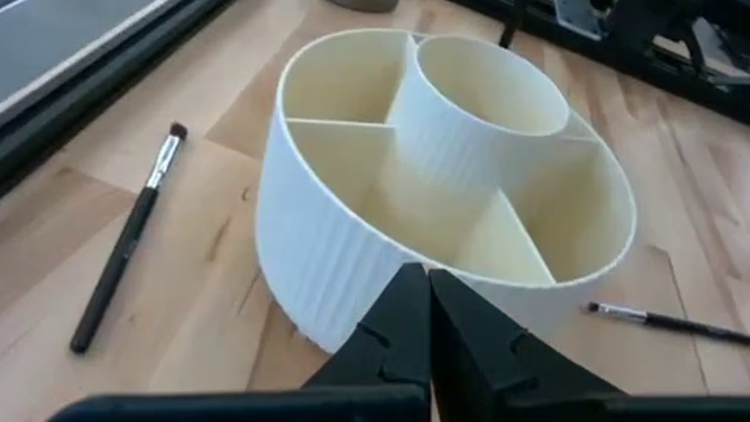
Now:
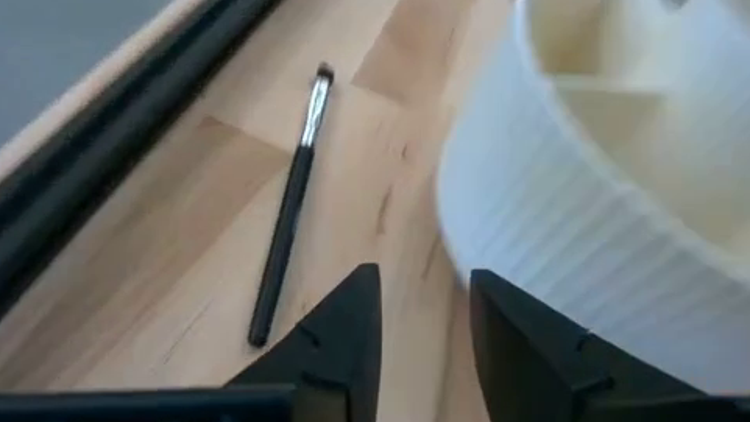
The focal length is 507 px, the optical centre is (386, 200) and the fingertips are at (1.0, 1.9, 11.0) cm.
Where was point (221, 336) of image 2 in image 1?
[49, 346]
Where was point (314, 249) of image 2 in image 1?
[146, 273]
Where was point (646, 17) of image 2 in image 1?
[406, 75]
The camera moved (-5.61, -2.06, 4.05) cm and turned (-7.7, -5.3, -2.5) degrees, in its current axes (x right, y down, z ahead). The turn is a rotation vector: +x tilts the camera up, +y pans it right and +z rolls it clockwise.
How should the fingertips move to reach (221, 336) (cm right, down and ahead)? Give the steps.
In image 1: (49, 346)
Lens distortion: small
Without the rotation = (49, 346) rotated by (7.7, 5.3, 2.5) degrees = (116, 256)
Disparity in x = 116 − 221 = -105 px
Pixels from centre = 116 − 386 = -270 px
Depth = (focal length × move right − pixels from centre × move ahead) ÷ disparity = (507 × (-5.61) − (-270) × 4.05) ÷ (-105) = (-2844.27 − (-1093.5)) ÷ (-105) = -1750.77 ÷ (-105) = 16.7 cm
Right of the camera = (x − centre x) × depth ÷ focal length = (221 − 386) × 16.7 ÷ 507 = -5.4 cm
Down from the camera = (y − centre y) × depth ÷ focal length = (336 − 200) × 16.7 ÷ 507 = 4.5 cm
Offset = (right, down, depth) − fingertips = (-5.4, 4.5, 16.7) − (1.0, 1.9, 11.0) = (-6.4, 2.6, 5.7) cm
Between the fingers? no
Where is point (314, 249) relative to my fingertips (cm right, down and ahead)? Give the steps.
In image 1: (146, 273)
Lens distortion: small
Without the rotation = (146, 273) rotated by (7.7, 5.3, 2.5) degrees = (202, 194)
Disparity in x = 202 − 314 = -112 px
Pixels from centre = 202 − 386 = -184 px
Depth = (focal length × move right − pixels from centre × move ahead) ÷ disparity = (507 × (-5.61) − (-184) × 4.05) ÷ (-112) = (-2844.27 − (-745.2)) ÷ (-112) = -2099.07 ÷ (-112) = 18.7 cm
Right of the camera = (x − centre x) × depth ÷ focal length = (314 − 386) × 18.7 ÷ 507 = -2.7 cm
Down from the camera = (y − centre y) × depth ÷ focal length = (249 − 200) × 18.7 ÷ 507 = 1.8 cm
Offset = (right, down, depth) − fingertips = (-2.7, 1.8, 18.7) − (1.0, 1.9, 11.0) = (-3.7, -0.1, 7.7) cm
Between the fingers? no
